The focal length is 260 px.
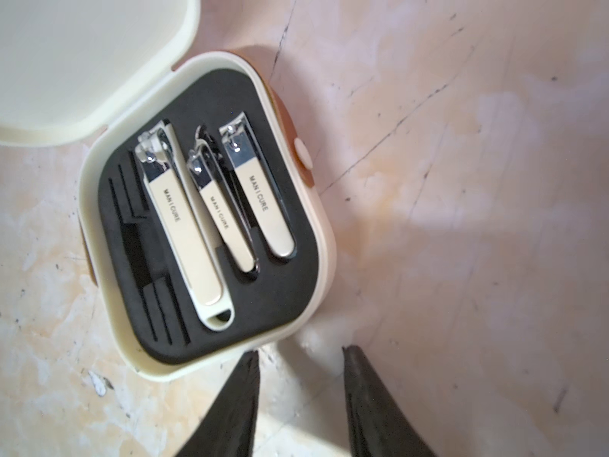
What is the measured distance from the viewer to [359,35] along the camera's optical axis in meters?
0.10

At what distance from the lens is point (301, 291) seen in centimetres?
9.3

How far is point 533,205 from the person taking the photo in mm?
85

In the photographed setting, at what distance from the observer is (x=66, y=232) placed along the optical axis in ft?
0.49

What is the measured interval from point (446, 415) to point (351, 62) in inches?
4.98

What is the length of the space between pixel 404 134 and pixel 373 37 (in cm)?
3.9

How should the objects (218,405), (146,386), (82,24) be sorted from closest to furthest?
(218,405) → (82,24) → (146,386)

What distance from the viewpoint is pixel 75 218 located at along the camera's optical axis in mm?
146

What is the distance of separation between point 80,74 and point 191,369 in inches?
4.96

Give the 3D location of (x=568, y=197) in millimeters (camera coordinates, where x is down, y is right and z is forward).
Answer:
(-9, 83, 83)

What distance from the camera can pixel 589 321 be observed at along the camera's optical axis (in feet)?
0.27

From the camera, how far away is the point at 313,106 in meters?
0.11

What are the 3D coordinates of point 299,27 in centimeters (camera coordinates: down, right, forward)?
(-8.0, -0.2, 10.9)

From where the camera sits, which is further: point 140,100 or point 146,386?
point 146,386

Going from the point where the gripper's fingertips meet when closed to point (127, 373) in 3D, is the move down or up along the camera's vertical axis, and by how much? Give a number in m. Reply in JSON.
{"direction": "down", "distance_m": 0.021}

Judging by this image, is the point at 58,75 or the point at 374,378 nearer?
the point at 374,378

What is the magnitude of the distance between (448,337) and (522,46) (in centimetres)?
9.5

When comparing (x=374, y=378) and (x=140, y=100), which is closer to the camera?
(x=374, y=378)

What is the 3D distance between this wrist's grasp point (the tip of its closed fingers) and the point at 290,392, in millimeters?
19

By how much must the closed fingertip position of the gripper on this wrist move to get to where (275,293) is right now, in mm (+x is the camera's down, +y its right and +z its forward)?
(-27, -8, 0)

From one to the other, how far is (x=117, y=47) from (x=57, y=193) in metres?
0.10

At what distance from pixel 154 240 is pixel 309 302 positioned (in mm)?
74

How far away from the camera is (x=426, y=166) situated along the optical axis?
0.309ft

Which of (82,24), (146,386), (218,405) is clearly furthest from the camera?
(146,386)

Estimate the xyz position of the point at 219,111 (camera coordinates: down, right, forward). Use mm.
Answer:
(-43, -34, 100)

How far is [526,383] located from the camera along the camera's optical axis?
8.5 cm

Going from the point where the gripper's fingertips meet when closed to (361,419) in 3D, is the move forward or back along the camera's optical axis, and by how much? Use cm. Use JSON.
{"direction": "back", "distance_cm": 2.0}
